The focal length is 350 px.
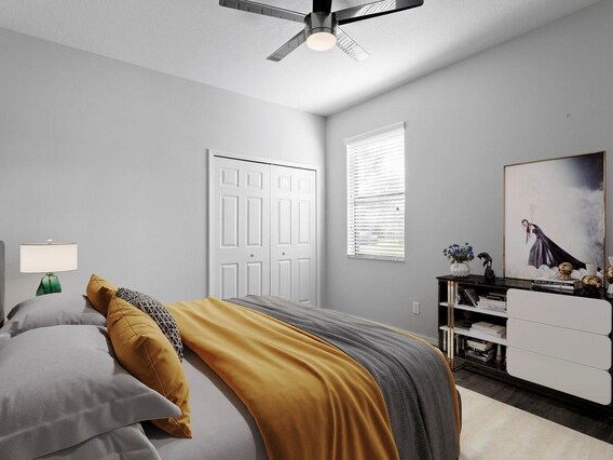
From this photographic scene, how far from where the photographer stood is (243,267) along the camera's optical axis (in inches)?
169

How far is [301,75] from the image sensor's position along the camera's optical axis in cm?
372

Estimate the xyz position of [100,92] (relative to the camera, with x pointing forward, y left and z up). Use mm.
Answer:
(3419, 1961, 1316)

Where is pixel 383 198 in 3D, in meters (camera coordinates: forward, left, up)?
(4.23, -0.95, 0.39)

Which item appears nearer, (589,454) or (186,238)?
(589,454)

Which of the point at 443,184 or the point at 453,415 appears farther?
the point at 443,184

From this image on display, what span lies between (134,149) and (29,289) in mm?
1554

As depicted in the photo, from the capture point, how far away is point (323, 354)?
5.25ft

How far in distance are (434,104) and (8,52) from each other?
390 centimetres

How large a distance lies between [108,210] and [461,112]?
11.7ft

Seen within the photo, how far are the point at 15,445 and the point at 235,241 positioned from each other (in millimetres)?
3412

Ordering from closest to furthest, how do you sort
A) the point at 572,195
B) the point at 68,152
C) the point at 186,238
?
the point at 572,195
the point at 68,152
the point at 186,238

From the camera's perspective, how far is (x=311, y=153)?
4924mm

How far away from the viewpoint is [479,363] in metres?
2.79

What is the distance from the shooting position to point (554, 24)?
8.94 ft

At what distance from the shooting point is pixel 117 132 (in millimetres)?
3494

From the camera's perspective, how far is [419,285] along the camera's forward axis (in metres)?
3.77

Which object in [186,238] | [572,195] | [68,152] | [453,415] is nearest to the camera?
[453,415]

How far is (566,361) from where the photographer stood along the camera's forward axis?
226cm

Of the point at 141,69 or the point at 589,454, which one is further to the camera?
the point at 141,69

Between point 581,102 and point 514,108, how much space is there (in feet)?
1.64

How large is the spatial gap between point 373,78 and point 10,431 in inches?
153

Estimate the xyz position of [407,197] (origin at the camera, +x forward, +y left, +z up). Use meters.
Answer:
(3.92, -1.15, 0.37)
